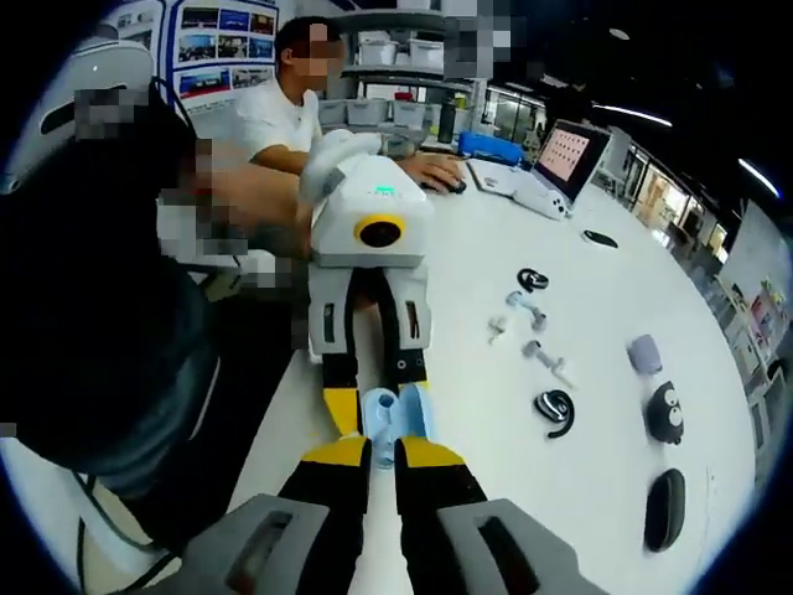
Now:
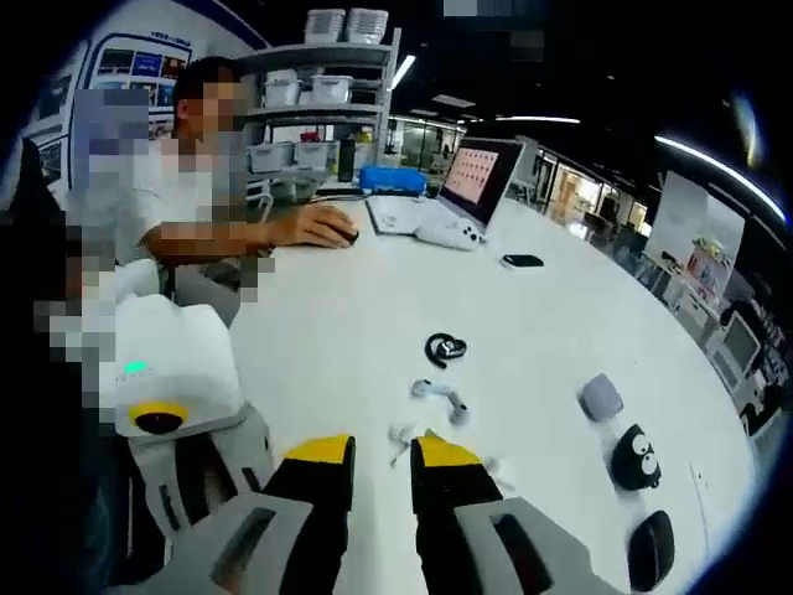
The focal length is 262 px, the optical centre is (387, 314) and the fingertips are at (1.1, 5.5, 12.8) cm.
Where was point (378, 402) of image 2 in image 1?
[481, 302]
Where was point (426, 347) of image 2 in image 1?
[518, 275]
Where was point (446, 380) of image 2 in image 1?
[531, 299]
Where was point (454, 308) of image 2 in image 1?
[540, 258]
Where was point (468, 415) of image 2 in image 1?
[546, 324]
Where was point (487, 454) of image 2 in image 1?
[559, 355]
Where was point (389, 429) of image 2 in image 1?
[489, 319]
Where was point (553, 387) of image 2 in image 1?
[609, 333]
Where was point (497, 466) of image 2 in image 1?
[564, 364]
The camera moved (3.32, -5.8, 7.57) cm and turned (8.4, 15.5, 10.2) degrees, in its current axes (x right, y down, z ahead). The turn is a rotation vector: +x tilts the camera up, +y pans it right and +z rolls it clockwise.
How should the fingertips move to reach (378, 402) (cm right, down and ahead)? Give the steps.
Match in image 1: (481, 302)
Lens distortion: too large to triangulate
Depth ~ 21.0 cm
Right of the camera ~ -0.7 cm
Down from the camera ~ 7.3 cm
Offset = (right, down, depth) - fingertips = (-0.7, 7.3, 21.0) - (1.1, 5.5, 12.8) = (-1.8, 1.8, 8.2) cm
Would closing now pinch that exact spot? no
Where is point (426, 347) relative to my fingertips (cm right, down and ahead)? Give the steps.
Match in image 1: (518, 275)
Lens distortion: too large to triangulate
Depth ~ 26.4 cm
Right of the camera = (x - centre x) * depth / focal length = (426 - 387) * 26.4 / 262 = 3.9 cm
Down from the camera = (y - centre y) * depth / focal length = (347 - 314) * 26.4 / 262 = 3.3 cm
Offset = (right, down, depth) - fingertips = (3.9, 3.3, 26.4) - (1.1, 5.5, 12.8) = (2.8, -2.2, 13.6) cm
Would closing now pinch that exact spot? no
